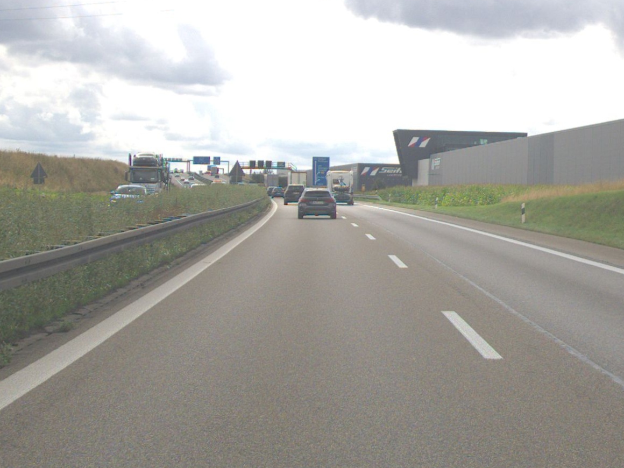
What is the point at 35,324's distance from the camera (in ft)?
60.4

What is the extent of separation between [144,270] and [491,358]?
13204 mm

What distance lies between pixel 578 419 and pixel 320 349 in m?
5.36

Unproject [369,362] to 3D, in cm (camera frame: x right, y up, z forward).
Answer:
(50, -110, 1596)

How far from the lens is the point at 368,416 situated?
12147 mm

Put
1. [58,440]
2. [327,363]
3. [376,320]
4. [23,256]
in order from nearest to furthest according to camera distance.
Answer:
1. [58,440]
2. [327,363]
3. [23,256]
4. [376,320]

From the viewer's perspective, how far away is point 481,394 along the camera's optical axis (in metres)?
13.4

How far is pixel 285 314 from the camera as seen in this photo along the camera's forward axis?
21553 mm

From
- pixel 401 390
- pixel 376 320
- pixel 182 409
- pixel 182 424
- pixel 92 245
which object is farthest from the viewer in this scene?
pixel 92 245

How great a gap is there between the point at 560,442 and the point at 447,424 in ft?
3.16

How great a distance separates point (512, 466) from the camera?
9986mm

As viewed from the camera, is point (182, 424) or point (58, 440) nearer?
point (58, 440)

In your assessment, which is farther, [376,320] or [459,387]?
[376,320]

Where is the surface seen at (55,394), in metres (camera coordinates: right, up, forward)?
(-1.86, -1.15, 13.40)

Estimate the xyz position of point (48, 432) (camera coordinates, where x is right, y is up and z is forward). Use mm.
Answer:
(-1600, -1198, 11241)

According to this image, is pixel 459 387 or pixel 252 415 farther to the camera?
pixel 459 387

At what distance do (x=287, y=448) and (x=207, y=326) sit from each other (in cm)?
895

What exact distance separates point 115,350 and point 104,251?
7.40 metres

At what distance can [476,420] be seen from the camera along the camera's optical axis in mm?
11982

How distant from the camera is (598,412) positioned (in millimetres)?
12367

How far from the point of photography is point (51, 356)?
53.7 ft

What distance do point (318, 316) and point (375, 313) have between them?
32.1 inches

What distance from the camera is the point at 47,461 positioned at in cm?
1012
